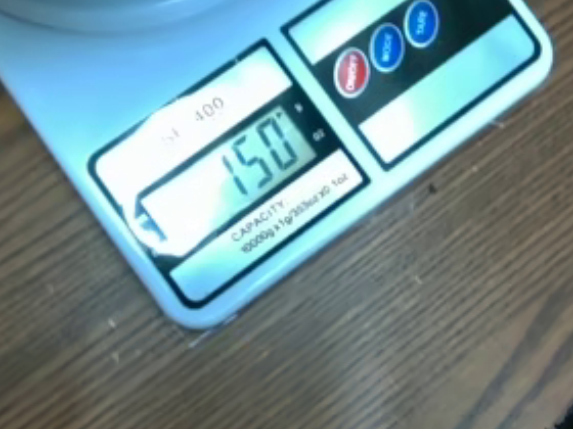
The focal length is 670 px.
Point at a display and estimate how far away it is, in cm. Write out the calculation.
Location: (265, 152)
Endpoints: (156, 230), (300, 128)
Size in the image = √((300 - 156)² + (230 - 128)²) = 176 px
Real size ≈ 5.4 cm
Depth = focal length × real size / size in the image = 670 × 5.4 / 176 = 20.6 cm
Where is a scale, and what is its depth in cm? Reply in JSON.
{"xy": [246, 88], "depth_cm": 20.6}
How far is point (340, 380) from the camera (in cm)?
20.7
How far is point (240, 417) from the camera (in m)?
0.20
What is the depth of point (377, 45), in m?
0.21
